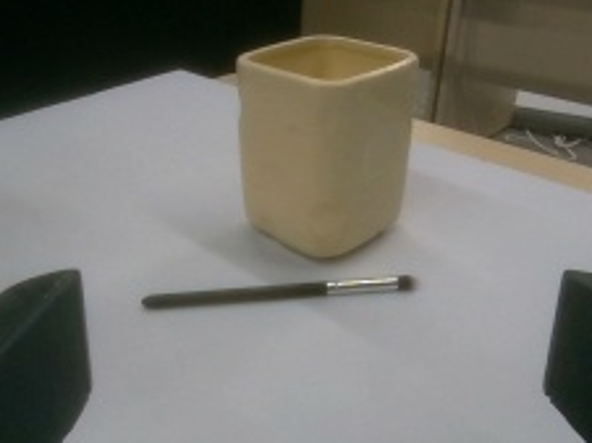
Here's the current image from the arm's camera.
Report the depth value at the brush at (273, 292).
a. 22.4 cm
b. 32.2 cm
b. 32.2 cm
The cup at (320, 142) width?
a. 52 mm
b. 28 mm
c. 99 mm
c. 99 mm
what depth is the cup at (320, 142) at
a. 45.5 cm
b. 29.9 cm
b. 29.9 cm
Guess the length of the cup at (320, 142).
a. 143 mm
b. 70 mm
a. 143 mm
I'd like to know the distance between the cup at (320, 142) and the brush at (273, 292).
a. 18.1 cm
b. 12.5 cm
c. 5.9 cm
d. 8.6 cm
d. 8.6 cm
